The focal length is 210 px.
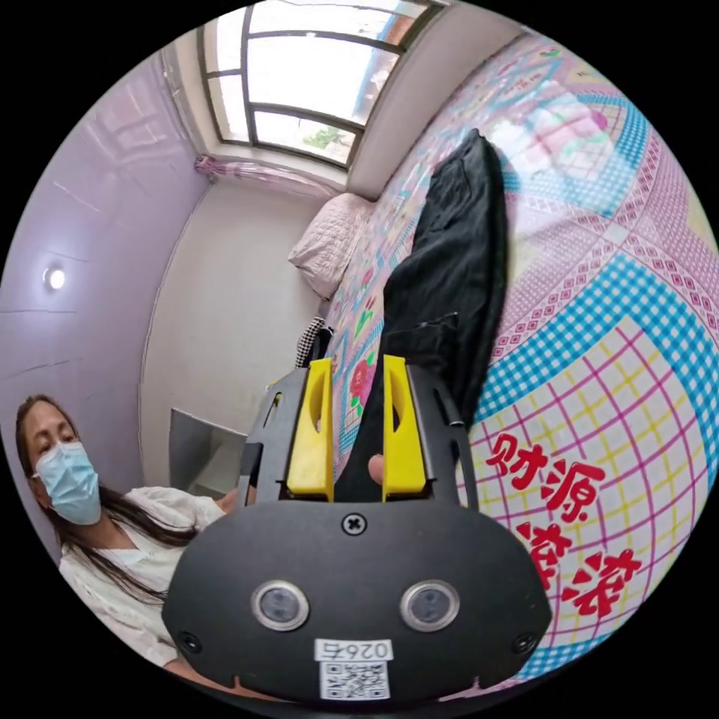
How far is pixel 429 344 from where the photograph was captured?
0.716 ft

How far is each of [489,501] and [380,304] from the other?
51.4 centimetres

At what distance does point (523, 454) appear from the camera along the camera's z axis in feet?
0.37

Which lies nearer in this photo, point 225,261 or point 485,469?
point 485,469

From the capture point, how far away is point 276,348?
90.49 inches

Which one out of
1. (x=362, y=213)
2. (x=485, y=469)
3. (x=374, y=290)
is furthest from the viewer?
(x=362, y=213)

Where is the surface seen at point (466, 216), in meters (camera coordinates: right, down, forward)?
(0.162, -0.224, 0.244)

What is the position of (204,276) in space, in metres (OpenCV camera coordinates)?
(-1.736, -1.010, 1.876)

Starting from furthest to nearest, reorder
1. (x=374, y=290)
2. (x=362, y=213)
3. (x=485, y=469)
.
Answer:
(x=362, y=213) > (x=374, y=290) > (x=485, y=469)

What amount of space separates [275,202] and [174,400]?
268.0cm

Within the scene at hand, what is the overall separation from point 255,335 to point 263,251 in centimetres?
94.1

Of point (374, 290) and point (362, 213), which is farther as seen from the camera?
point (362, 213)

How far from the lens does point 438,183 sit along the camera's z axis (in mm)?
346

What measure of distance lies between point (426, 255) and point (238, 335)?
2.35m

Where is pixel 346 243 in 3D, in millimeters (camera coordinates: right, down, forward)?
(-108, -1142, 1760)

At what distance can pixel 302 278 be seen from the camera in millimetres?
2160

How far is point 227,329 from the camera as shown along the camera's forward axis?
2.09m

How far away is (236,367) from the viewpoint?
2224 millimetres

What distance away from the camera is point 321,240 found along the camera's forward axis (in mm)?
1729

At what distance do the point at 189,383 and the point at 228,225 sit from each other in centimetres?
190.4

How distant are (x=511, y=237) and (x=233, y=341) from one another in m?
2.54

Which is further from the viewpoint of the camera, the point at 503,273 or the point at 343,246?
the point at 343,246

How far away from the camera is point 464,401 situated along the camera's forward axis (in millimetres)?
178
